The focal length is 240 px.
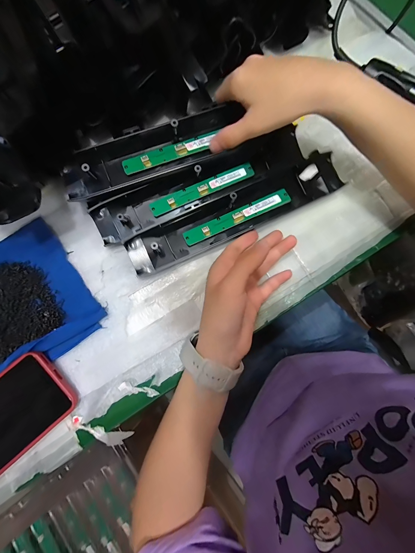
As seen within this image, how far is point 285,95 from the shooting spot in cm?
22.0

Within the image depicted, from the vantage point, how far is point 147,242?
0.958ft

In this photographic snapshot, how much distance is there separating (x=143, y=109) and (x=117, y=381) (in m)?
0.33

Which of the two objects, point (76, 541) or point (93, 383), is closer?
point (93, 383)

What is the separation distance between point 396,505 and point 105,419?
10.19 inches

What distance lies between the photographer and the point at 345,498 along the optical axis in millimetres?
183

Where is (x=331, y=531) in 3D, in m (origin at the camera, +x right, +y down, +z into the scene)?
(0.091, 0.186, 0.175)

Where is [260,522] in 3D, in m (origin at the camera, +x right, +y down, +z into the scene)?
(0.050, 0.232, 0.227)

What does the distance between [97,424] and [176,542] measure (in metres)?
0.13

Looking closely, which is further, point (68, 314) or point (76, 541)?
point (76, 541)

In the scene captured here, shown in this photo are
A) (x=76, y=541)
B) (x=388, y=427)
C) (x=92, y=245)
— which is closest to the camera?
(x=388, y=427)

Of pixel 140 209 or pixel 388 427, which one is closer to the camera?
pixel 388 427

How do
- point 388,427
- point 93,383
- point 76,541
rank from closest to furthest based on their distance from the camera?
point 388,427, point 93,383, point 76,541

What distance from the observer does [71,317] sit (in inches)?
11.04

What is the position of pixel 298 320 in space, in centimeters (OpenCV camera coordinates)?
(17.4, 8.3, 45.8)

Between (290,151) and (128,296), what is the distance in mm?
274

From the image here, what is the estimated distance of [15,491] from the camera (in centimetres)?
25.0

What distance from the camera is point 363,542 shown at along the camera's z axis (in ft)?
0.52

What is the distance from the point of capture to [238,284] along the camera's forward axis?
212 mm

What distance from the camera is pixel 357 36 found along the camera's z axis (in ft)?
1.19

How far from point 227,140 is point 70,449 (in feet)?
1.22

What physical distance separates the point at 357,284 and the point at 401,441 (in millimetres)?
711

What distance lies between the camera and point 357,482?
0.19 m
